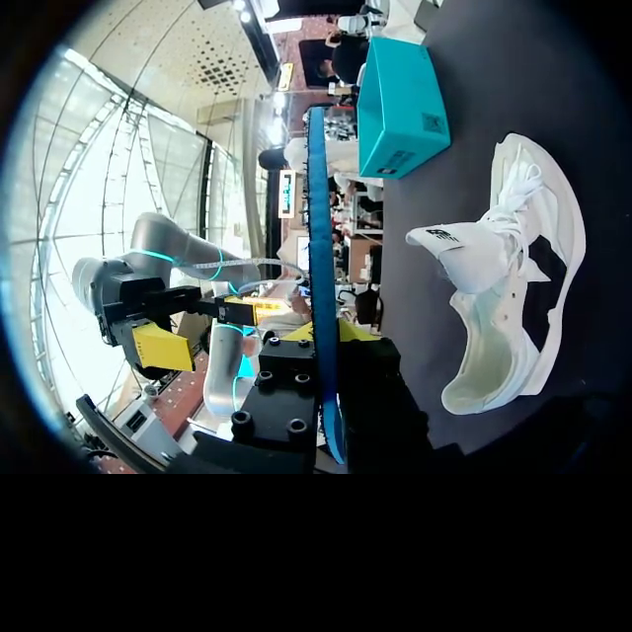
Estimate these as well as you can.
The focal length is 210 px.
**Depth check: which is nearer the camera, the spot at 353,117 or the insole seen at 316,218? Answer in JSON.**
{"value": "insole seen at 316,218"}

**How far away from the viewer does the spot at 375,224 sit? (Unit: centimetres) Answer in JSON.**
{"value_cm": 283.1}

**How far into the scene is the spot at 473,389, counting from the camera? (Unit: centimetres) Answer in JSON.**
{"value_cm": 12.8}

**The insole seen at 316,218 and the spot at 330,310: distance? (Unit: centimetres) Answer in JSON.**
{"value_cm": 3.3}

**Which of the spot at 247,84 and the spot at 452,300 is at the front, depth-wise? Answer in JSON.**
{"value": "spot at 452,300"}

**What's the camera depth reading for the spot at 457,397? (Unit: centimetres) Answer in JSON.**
{"value_cm": 12.9}

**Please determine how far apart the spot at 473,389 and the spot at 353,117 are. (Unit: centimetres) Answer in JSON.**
{"value_cm": 525.8}

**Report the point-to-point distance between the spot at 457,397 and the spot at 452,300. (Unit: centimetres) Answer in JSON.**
{"value_cm": 10.1}

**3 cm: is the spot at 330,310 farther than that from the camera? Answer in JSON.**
{"value": true}

